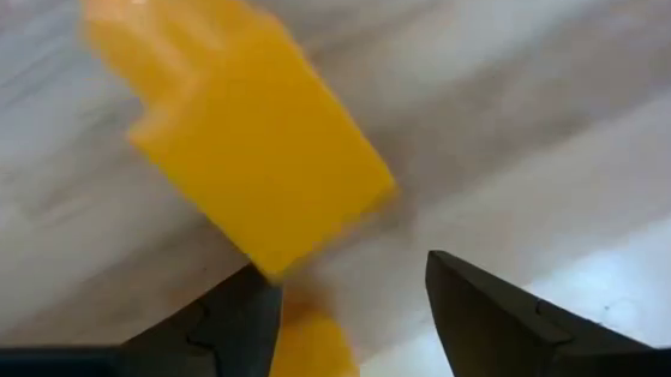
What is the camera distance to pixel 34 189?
9.2 cm

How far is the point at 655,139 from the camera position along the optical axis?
0.116m

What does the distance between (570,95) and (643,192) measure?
45mm

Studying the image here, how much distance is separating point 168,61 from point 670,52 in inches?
4.92

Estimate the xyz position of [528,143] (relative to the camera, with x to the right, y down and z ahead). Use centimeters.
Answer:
(5.3, -1.2, 10.9)

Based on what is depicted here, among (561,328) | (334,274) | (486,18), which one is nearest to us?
(561,328)

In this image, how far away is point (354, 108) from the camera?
98 mm

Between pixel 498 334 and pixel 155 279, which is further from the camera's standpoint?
pixel 155 279

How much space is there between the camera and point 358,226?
0.111 m

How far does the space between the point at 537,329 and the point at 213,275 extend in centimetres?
8.2

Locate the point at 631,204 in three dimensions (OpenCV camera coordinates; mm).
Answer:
(93, 5, 123)

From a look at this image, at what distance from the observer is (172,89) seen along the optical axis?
2.82 inches

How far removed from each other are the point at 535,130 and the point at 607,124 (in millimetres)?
22

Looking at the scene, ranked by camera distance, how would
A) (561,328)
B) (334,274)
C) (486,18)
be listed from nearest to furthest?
(561,328)
(486,18)
(334,274)

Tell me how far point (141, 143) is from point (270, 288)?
4.0cm

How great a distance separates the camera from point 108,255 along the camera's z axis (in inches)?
4.00

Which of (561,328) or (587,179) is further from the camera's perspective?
(587,179)

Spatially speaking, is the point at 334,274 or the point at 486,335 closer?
the point at 486,335

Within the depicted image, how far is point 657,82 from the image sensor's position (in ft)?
0.357

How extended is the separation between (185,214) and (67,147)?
0.031 metres

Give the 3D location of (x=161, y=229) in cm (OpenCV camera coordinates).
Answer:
(-4.6, 1.1, 10.1)

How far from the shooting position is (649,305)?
5.59 inches

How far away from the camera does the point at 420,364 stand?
135 mm
